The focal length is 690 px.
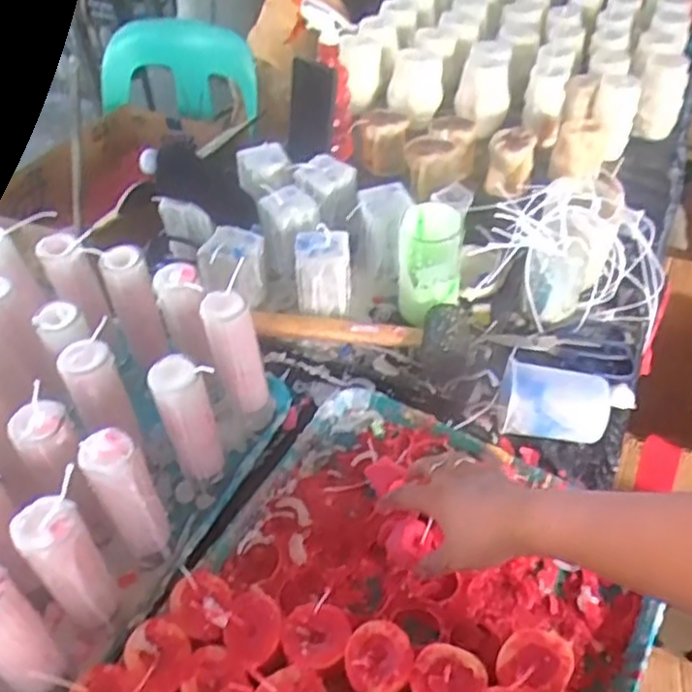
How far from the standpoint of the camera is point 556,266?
29.40 inches

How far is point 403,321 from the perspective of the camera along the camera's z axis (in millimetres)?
815

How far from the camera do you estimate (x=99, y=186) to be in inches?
53.09

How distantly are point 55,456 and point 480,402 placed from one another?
42.2 centimetres

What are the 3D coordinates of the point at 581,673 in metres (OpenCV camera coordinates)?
(0.188, 0.261, 0.551)

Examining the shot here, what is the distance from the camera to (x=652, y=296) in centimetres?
79.5

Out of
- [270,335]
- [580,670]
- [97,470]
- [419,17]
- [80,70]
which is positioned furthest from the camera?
[80,70]

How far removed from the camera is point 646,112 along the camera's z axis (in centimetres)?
102.7

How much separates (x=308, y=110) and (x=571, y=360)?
506mm

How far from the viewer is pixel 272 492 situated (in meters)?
0.651

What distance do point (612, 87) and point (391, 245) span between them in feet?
1.307

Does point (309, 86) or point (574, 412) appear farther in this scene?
point (309, 86)

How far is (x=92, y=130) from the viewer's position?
1.293m

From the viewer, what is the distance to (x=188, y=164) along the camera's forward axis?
0.812 metres

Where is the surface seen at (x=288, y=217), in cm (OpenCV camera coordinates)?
(-6.6, -14.7, 79.0)

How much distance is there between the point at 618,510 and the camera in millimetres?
434

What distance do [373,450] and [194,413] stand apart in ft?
0.624

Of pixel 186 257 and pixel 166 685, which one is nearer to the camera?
pixel 166 685

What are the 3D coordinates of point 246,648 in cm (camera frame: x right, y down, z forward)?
(-7.4, 22.5, 51.3)

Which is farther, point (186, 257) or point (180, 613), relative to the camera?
point (186, 257)

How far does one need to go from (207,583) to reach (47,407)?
0.187m

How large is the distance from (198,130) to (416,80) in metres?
0.512

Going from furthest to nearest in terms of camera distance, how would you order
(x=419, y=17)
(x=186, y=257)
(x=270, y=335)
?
(x=419, y=17) > (x=186, y=257) > (x=270, y=335)
